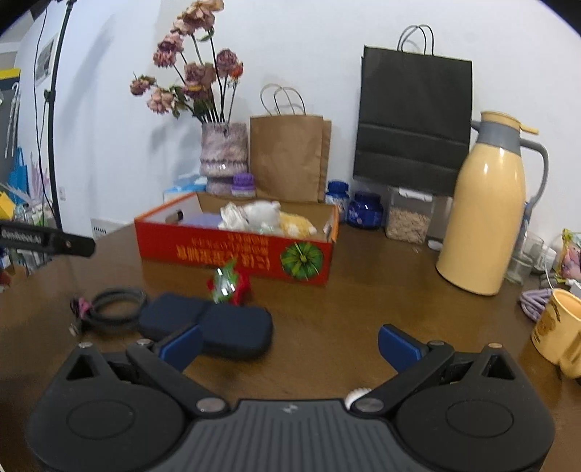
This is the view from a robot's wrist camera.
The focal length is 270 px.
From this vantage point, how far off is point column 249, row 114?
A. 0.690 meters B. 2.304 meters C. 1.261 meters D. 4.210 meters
A.
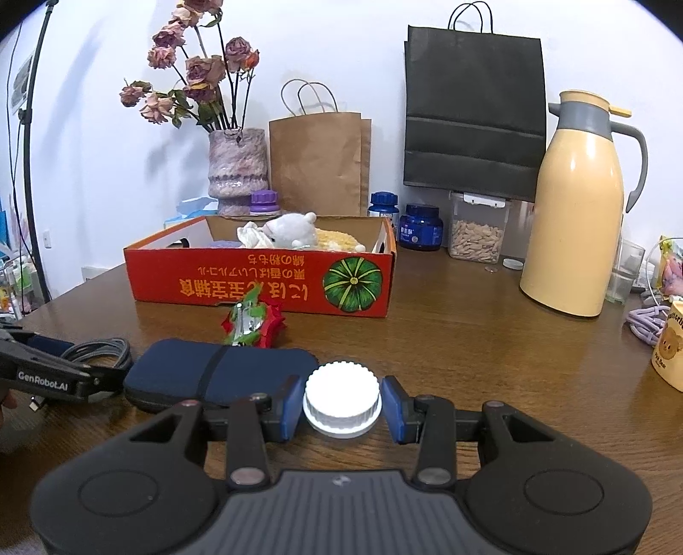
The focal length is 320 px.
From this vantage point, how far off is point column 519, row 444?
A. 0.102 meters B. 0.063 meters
B.
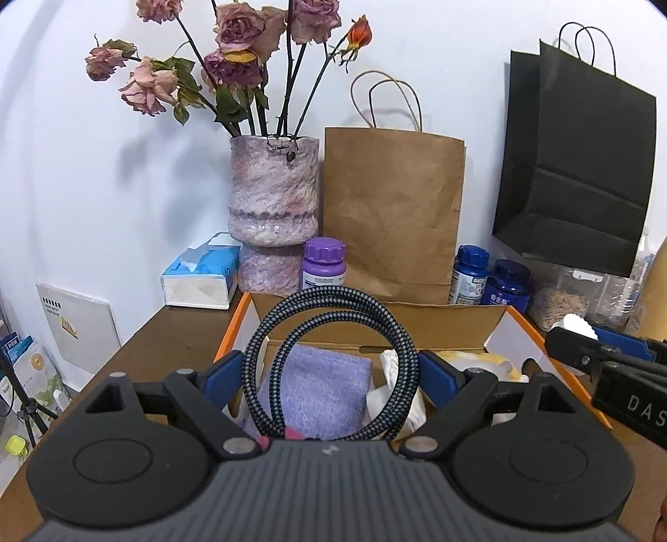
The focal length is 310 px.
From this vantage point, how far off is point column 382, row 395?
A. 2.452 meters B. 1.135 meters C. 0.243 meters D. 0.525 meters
C.
